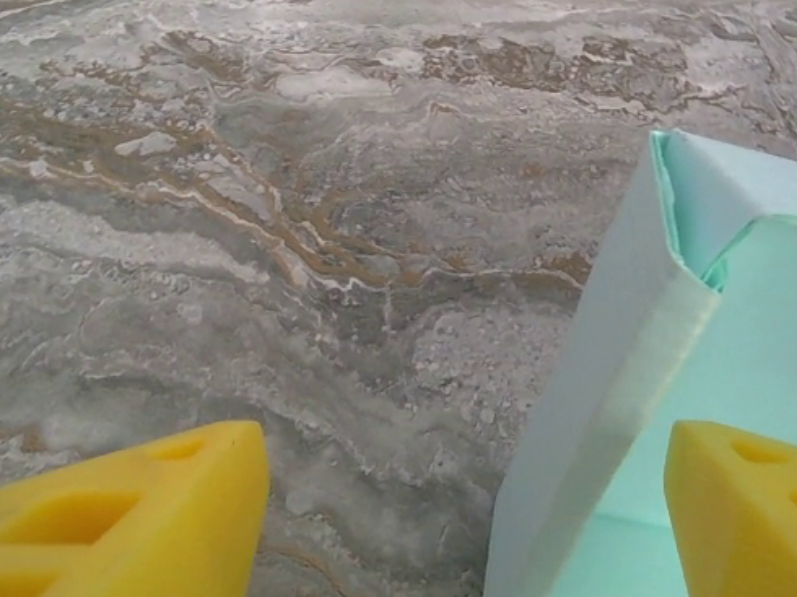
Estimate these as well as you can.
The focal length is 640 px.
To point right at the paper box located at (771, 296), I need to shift 56 millimetres to the right and 8 millimetres up.
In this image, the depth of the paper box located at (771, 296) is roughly 117 millimetres.
